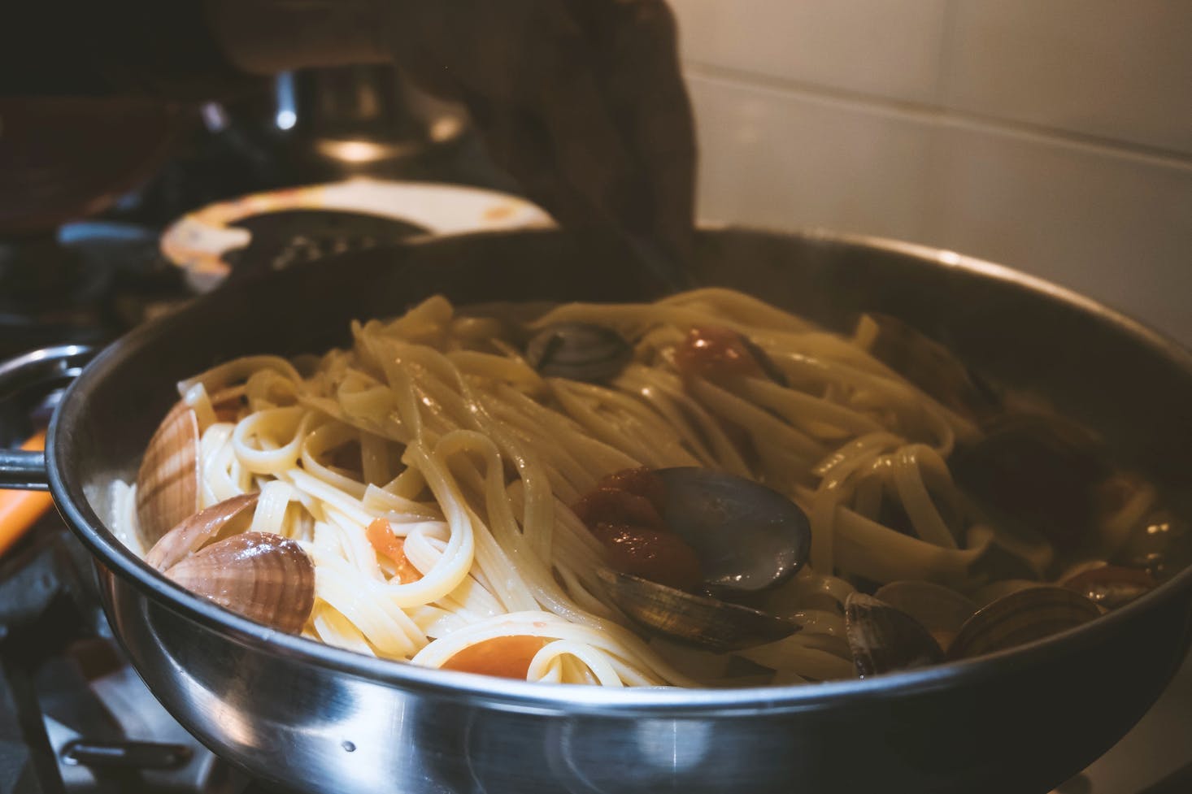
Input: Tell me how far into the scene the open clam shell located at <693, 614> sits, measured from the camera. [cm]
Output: About 35.7 centimetres
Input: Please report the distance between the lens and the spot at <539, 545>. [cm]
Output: About 41.6 centimetres
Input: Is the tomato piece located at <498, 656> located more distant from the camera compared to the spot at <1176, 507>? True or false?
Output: False
